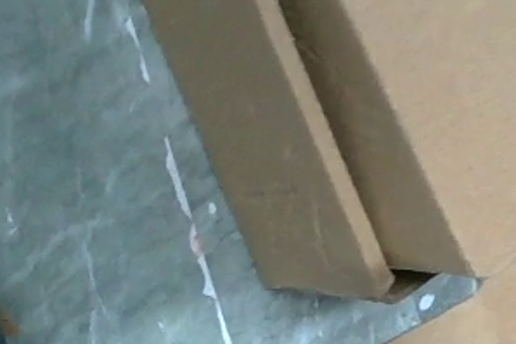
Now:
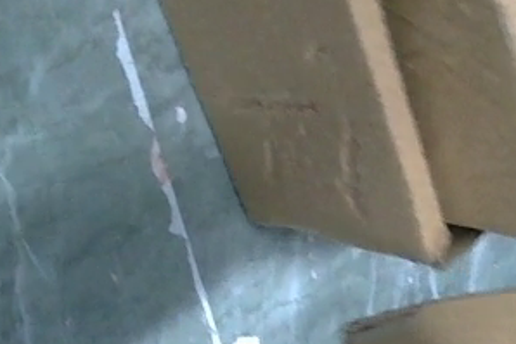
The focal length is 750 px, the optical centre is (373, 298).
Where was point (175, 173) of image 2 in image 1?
[208, 250]
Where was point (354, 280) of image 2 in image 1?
[354, 340]
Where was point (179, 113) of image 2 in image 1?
[210, 206]
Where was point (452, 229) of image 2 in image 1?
[395, 272]
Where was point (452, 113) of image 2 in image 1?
[380, 185]
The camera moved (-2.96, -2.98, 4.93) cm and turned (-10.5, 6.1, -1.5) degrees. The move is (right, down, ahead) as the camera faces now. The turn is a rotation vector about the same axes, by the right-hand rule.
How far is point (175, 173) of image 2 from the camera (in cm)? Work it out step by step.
Match in image 1: (208, 250)
Lens distortion: small
Corrected for the turn = (208, 250) rotated by (10.5, -6.1, 1.5) degrees = (119, 99)
Disparity in y = 99 − 173 = -74 px
Pixels from centre = 99 − 298 = -199 px
Depth = (focal length × move down − pixels from centre × move ahead) / disparity = (750 × (-2.98) − (-199) × 4.93) / (-74) = (-2235 − (-981.07)) / (-74) = -1253.93 / (-74) = 16.9 cm
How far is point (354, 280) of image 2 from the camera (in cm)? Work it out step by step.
Match in image 1: (354, 340)
Lens distortion: small
Corrected for the turn = (354, 340) rotated by (10.5, -6.1, 1.5) degrees = (274, 200)
Disparity in x = 274 − 354 = -80 px
Pixels from centre = 274 − 373 = -99 px
Depth = (focal length × move right − pixels from centre × move ahead) / disparity = (750 × (-2.96) − (-99) × 4.93) / (-80) = (-2220 − (-488.07)) / (-80) = -1731.93 / (-80) = 21.6 cm
